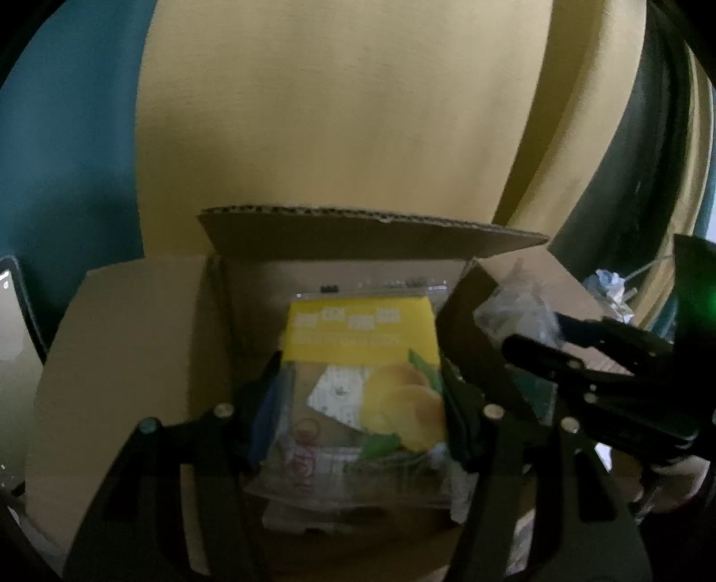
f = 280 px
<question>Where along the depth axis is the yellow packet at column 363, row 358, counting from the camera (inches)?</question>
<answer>3.9 in</answer>
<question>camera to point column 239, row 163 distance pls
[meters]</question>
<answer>0.150 m</answer>
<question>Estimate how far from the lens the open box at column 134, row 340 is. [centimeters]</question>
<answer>11.4 cm</answer>
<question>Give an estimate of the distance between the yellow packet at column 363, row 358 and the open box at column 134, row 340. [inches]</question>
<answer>5.0 in</answer>
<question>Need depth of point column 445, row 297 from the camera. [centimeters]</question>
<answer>31.9 cm</answer>
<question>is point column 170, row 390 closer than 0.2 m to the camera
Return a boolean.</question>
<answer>true</answer>
